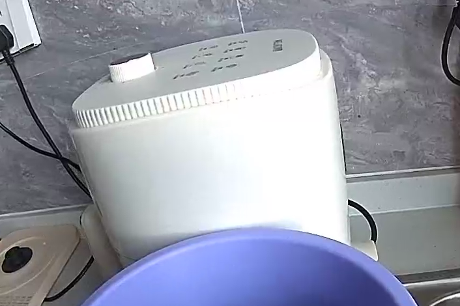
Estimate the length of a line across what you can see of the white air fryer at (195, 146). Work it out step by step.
Actual size ≈ 18.8 cm
Endpoints: (78, 158), (342, 133)
Size in pixels = √((342 − 78)² + (158 − 133)²) = 265 px
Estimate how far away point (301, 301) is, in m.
0.262
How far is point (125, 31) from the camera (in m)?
0.428
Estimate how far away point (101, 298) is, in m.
0.226
